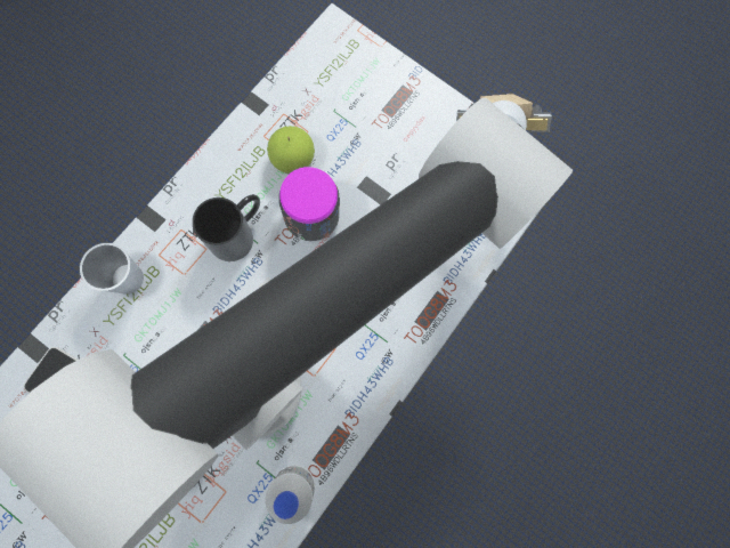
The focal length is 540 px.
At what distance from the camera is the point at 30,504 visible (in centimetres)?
76.1

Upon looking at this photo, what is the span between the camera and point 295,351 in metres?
0.418

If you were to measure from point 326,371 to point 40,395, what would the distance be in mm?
498

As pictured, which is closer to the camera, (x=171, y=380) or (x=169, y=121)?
(x=171, y=380)

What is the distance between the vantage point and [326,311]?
0.430 metres

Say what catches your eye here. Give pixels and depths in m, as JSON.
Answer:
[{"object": "jar", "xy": [309, 203], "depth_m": 0.771}, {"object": "mug", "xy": [224, 225], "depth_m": 0.857}, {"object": "bottle", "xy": [290, 494], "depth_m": 0.655}, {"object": "cup", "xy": [111, 270], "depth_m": 0.822}]

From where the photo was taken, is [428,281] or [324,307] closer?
[324,307]

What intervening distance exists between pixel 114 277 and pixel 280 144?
328 mm

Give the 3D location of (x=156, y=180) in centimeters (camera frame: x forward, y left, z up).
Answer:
(159.5, 61.7, 27.5)

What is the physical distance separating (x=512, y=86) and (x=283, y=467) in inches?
55.69

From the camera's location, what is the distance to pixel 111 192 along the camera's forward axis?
5.185 feet

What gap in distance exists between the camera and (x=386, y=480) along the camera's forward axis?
1451mm

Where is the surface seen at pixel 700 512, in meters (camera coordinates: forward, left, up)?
(1.476, -0.921, -0.652)

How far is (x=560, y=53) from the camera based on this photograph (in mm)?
1756

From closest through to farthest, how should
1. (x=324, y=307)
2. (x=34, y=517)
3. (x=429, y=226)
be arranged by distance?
1. (x=324, y=307)
2. (x=429, y=226)
3. (x=34, y=517)

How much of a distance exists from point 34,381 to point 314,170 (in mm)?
513

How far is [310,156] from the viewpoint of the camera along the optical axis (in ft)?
2.774

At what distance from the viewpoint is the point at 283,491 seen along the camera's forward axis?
2.202 ft
